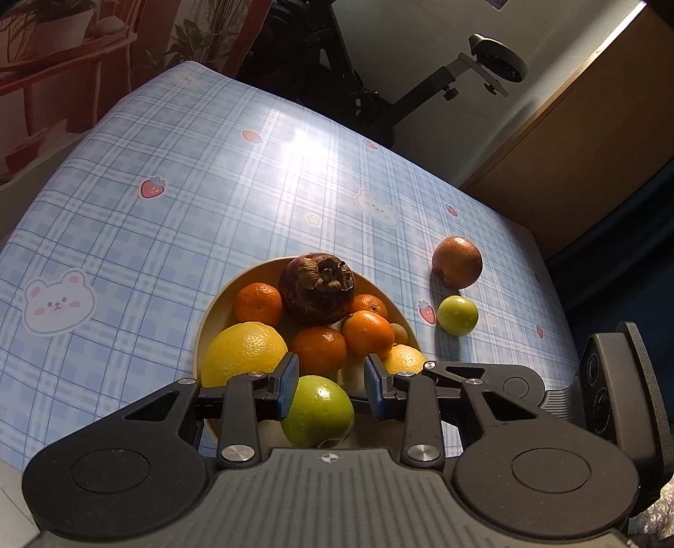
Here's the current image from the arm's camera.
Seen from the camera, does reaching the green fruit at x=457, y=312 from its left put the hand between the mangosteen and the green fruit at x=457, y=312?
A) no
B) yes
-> B)
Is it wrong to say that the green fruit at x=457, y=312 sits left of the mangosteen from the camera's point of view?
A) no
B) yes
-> B)
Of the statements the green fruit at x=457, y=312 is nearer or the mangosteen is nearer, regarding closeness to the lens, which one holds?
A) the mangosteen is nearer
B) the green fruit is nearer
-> A)
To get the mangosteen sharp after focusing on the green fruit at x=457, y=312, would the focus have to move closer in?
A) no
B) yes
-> B)
